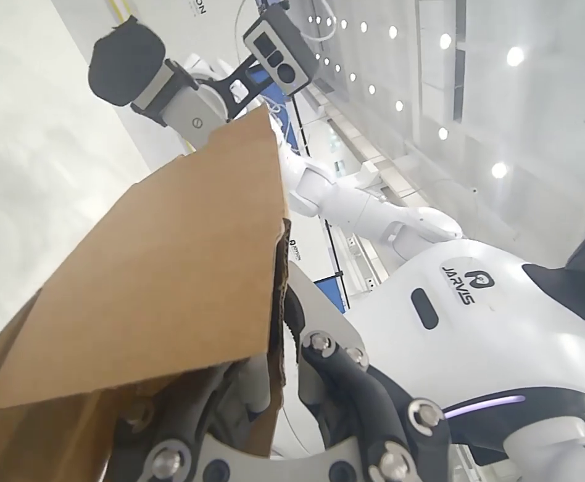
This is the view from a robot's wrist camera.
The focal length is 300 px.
- When you look at this picture and think about how far things are from the camera, which would you say is nearer, pixel [89, 148] or pixel [489, 238]?
- pixel [89, 148]
- When you look at this picture and think about how far things are from the camera, which would you say is nearer, pixel [565, 82] or pixel [139, 6]?
- pixel [139, 6]
- When you look at this picture and think about how far things are from the camera, which would you say is nearer, pixel [485, 281] or pixel [87, 209]?
- pixel [485, 281]
- For this image, determine the depth of pixel [21, 84]. Report lengths in inches.
- 15.4 in
